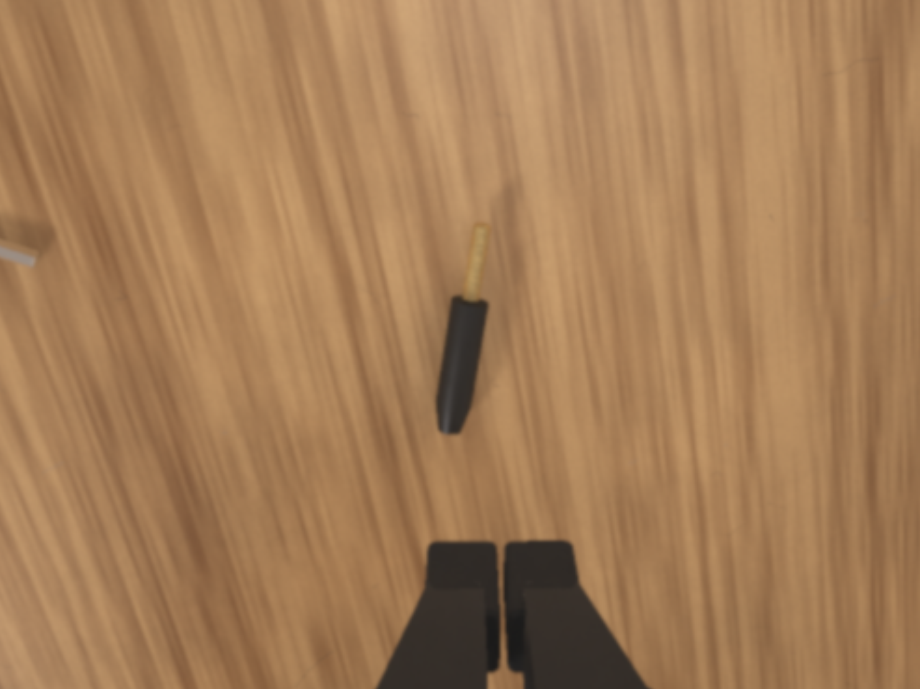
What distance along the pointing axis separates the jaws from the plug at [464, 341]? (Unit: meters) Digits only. 0.098
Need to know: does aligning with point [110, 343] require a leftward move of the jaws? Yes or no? yes
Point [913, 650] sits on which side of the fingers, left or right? right
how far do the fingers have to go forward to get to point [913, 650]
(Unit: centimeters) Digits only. 10.9
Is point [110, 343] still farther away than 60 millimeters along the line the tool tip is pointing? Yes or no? yes
